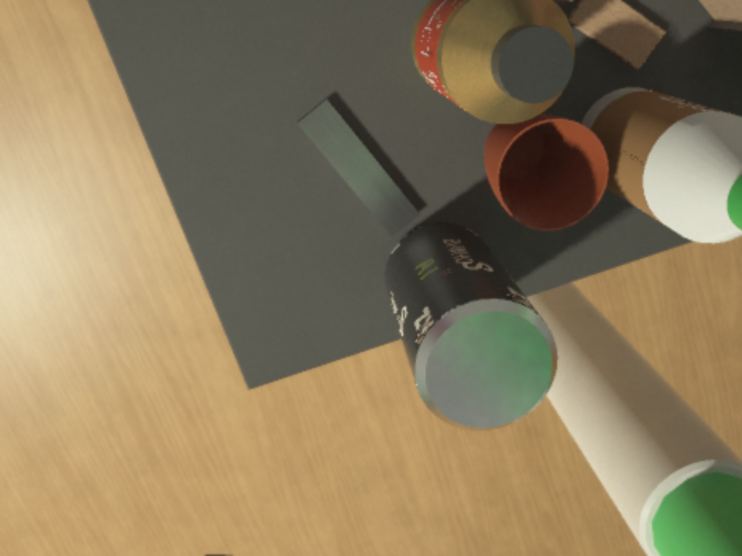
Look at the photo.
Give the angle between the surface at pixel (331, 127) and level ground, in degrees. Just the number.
0
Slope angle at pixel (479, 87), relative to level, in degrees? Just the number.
56
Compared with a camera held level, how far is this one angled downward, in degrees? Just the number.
68
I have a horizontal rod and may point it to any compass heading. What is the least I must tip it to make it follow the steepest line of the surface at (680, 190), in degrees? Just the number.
60
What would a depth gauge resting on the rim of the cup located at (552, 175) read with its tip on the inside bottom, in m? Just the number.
0.066
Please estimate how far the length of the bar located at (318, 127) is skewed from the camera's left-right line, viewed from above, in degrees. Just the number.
52
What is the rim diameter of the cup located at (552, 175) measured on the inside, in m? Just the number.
0.054
